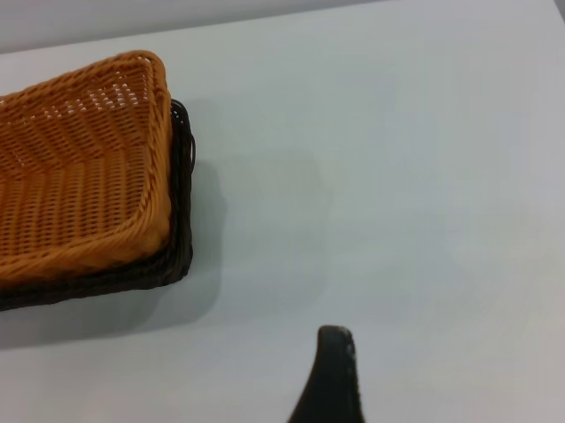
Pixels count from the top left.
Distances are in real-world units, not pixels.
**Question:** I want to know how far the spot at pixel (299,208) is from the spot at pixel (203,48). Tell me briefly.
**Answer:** It's about 275 millimetres.

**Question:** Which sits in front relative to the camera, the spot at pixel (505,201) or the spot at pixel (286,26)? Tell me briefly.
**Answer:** The closer one is the spot at pixel (505,201).

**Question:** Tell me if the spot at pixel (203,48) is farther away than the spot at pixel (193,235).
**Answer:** Yes.

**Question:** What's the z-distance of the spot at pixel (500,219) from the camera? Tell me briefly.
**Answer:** Its depth is about 519 millimetres.

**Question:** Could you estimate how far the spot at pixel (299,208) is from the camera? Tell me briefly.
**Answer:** Looks like 553 millimetres.

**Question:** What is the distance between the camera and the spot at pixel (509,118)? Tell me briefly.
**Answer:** I'd say 578 millimetres.

